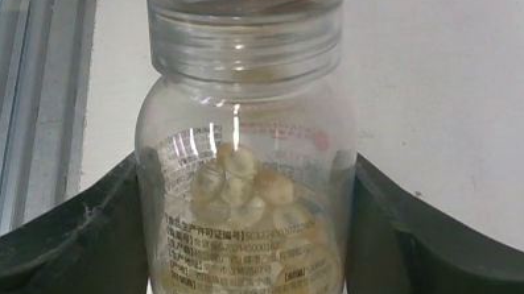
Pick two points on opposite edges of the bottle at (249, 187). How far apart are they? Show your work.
Actual span: about 4.7 cm
Edges: (140, 187), (351, 187)
Span in the image = 351 - 140 = 211 px
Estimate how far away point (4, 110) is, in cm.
40.2
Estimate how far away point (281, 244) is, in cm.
10.4
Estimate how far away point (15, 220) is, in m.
0.363
